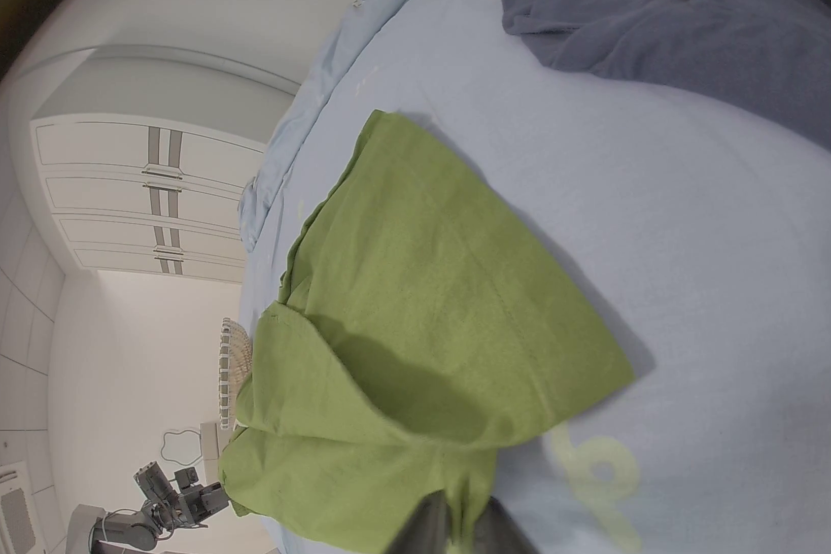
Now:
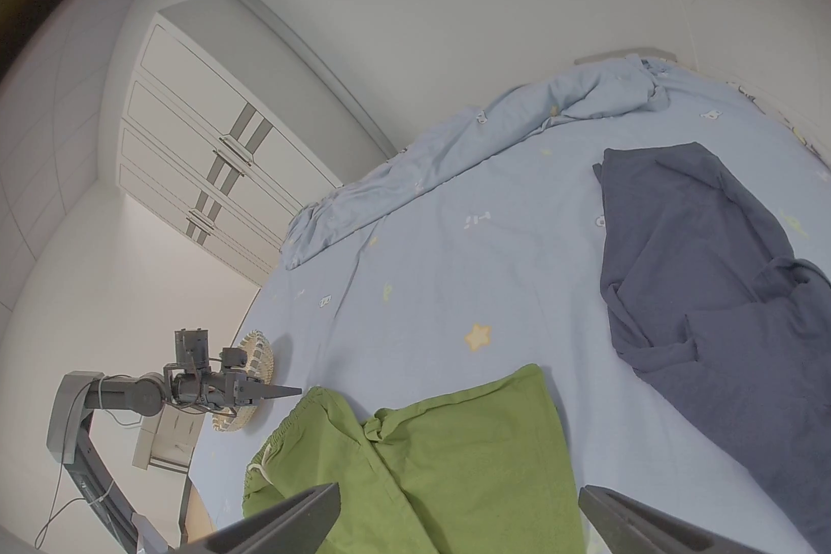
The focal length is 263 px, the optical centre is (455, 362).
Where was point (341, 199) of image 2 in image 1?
[266, 157]
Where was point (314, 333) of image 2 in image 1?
[265, 293]
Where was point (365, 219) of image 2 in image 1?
[287, 161]
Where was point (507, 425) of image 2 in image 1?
[399, 269]
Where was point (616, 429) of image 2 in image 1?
[607, 176]
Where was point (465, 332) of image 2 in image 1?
hidden
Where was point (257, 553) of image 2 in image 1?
on the gripper
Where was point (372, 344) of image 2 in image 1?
hidden
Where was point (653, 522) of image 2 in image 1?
on the gripper
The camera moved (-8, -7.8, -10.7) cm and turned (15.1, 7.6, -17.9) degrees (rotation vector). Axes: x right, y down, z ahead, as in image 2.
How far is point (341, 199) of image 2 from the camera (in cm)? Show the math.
In image 1: (266, 157)
Lens distortion: too large to triangulate
Estimated depth ~ 79.2 cm
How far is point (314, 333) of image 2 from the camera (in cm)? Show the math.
In image 1: (265, 293)
Lens distortion: too large to triangulate
Estimated depth ~ 53.5 cm
